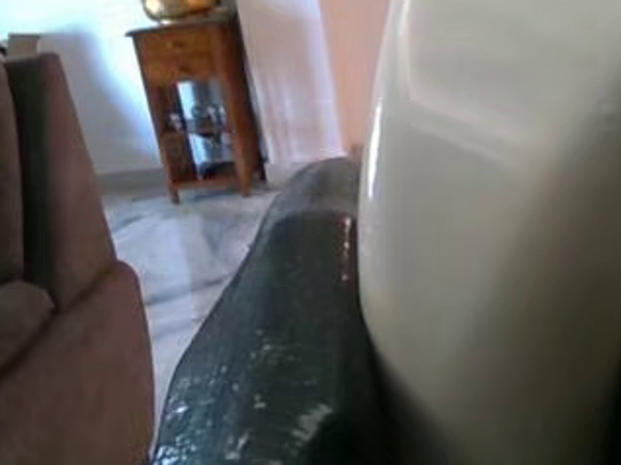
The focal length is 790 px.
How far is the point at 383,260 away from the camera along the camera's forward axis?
0.197 feet

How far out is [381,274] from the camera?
60 mm

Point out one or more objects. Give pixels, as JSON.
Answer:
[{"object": "dustpan handle", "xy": [543, 157]}]

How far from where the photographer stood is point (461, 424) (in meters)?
0.06

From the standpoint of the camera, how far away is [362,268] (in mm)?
63

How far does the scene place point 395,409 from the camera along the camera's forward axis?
0.06 m

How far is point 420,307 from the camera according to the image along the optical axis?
59 mm

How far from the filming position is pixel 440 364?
60 millimetres

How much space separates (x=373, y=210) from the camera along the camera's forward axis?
2.38 inches
